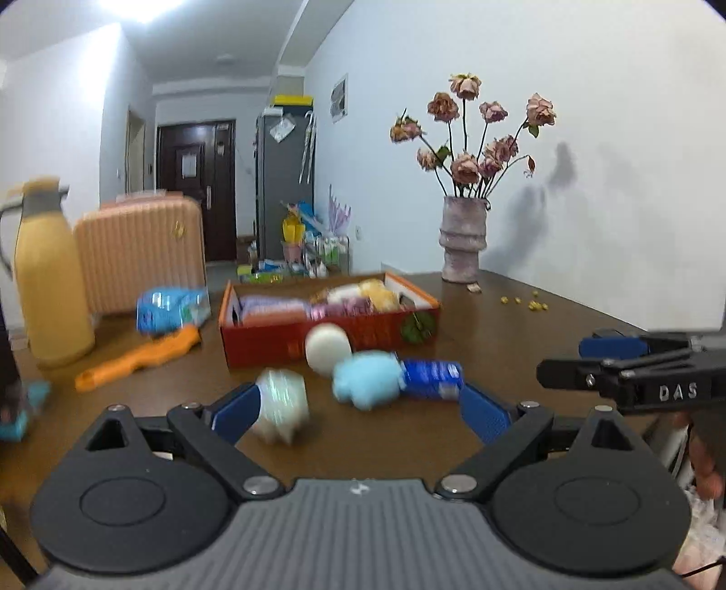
**Give a pixel on the white ball, and its distance along the optical axis in cm. Not visible? Then just say can't see it.**
(328,348), 42.9 cm

**What distance is the table at (522,318) from the camera at? Reply in plain English. Not visible? Then just say can't see it.**
The table at (522,318) is at a depth of 66.4 cm.

**Depth reading at the spot at (572,348)? Reply in plain English.**
The spot at (572,348) sits 52.2 cm from the camera.

**Any blue packet in view? (Y/N)**
Y

